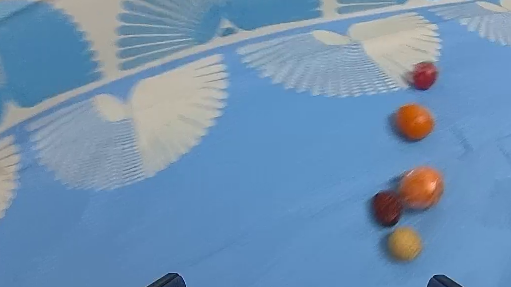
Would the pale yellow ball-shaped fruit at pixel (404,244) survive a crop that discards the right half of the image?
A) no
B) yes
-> A
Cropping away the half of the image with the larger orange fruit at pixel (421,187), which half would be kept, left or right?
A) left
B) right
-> A
